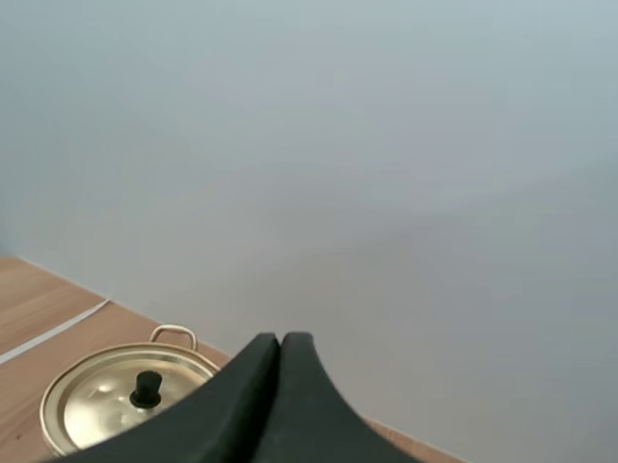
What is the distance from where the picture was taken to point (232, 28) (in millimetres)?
530

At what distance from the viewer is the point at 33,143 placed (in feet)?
2.250

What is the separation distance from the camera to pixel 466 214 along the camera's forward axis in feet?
1.616

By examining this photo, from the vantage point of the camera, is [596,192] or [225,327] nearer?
[596,192]

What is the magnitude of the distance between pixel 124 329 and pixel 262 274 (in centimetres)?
21.4

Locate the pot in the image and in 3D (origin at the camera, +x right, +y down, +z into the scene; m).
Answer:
[107,394], at (-0.185, 0.150, 0.448)

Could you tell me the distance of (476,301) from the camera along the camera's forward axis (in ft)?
1.687

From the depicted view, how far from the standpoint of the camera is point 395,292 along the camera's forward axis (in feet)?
1.793

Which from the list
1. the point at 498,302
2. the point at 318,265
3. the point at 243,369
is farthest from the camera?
the point at 318,265

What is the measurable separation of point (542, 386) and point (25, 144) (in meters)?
0.745

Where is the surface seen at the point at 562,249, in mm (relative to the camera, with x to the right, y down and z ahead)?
(257, 19, 467)

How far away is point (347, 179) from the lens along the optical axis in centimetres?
53.1

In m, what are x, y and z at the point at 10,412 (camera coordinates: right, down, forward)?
(-0.300, 0.182, 0.497)

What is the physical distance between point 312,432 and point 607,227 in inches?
18.85

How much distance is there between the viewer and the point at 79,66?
62.0 cm

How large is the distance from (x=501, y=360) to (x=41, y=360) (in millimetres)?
531

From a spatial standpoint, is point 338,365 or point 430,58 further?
point 338,365

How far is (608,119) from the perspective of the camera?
422 mm
